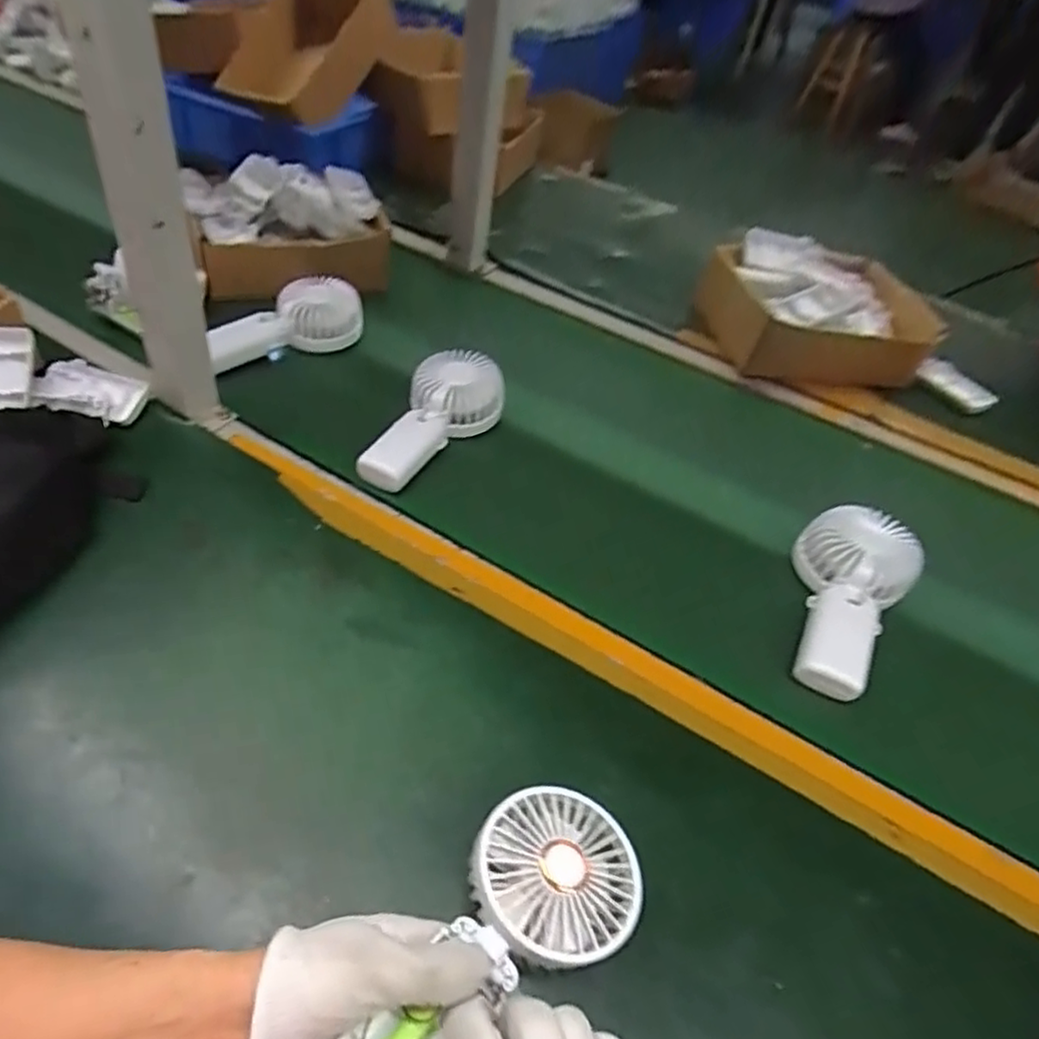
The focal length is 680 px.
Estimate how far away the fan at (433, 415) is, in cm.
63.0
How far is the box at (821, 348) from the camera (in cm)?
79.7
